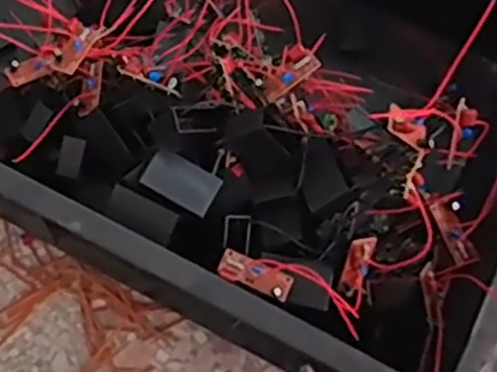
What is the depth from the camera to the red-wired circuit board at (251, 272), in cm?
46.8
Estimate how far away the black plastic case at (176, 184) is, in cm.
49.1
